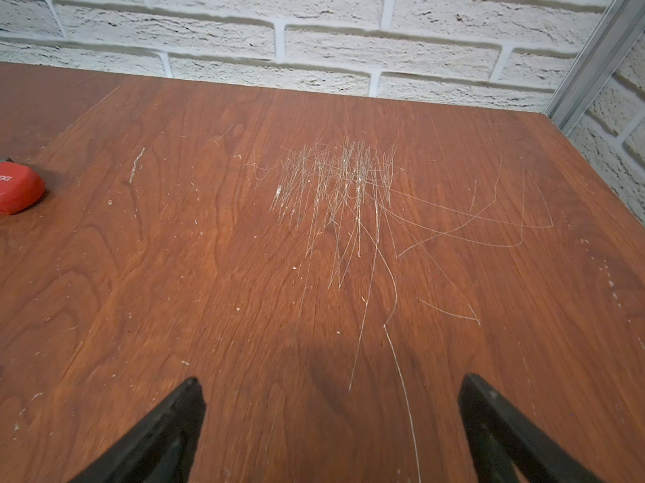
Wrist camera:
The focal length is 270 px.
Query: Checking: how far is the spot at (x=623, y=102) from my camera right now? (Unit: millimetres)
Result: 323
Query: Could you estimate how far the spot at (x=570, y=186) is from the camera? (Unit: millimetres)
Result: 280
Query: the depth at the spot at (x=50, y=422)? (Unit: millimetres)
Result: 146
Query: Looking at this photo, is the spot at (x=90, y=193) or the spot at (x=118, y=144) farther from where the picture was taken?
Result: spot at (x=118, y=144)
